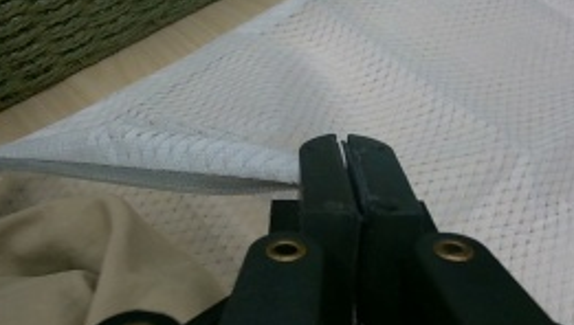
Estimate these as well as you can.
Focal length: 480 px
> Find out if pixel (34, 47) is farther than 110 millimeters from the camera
Yes
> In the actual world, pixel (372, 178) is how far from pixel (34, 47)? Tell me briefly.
About 247 millimeters apart.
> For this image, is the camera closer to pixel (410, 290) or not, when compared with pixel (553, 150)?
Yes
